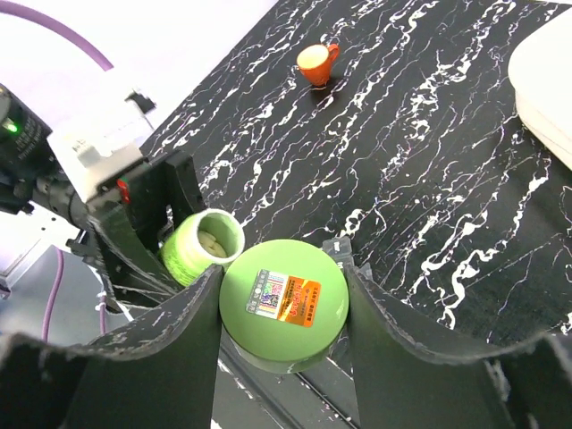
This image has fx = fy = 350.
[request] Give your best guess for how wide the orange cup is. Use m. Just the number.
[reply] 0.07
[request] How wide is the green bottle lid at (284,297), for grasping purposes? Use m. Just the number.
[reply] 0.05
